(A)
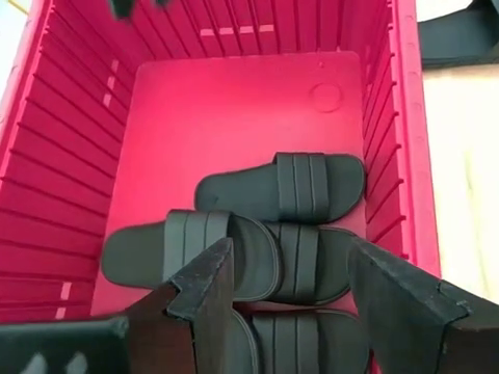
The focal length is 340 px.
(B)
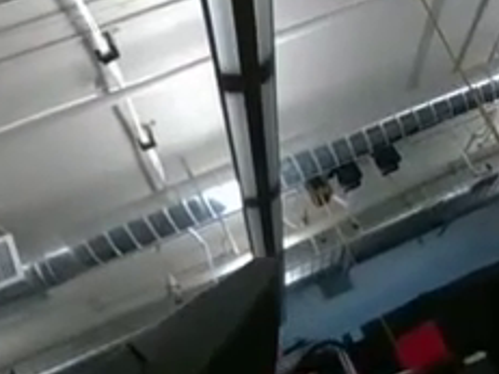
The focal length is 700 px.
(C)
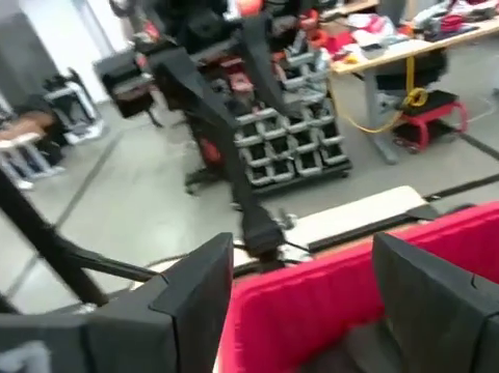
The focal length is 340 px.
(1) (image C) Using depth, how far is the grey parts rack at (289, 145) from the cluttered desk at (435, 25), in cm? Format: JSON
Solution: {"estimate_cm": 118.5}
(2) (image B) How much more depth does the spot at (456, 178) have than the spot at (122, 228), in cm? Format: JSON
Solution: {"estimate_cm": 103.9}
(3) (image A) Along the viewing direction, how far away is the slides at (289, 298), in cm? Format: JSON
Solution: {"estimate_cm": 40.0}
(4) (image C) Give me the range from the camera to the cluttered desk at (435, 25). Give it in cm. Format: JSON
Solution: {"estimate_cm": 204.1}
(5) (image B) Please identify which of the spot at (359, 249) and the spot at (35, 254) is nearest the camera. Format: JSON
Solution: {"estimate": "spot at (35, 254)"}
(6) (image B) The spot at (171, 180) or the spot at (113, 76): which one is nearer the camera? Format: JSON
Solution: {"estimate": "spot at (113, 76)"}
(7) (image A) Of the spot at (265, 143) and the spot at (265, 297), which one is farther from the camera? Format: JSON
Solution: {"estimate": "spot at (265, 143)"}
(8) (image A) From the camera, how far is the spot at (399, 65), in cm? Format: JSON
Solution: {"estimate_cm": 31.3}
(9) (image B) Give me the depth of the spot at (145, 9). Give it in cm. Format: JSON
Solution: {"estimate_cm": 305.7}
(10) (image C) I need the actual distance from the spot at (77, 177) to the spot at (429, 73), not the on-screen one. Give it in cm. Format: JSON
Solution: {"estimate_cm": 361.5}
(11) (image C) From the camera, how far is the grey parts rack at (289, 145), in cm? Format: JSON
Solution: {"estimate_cm": 223.1}
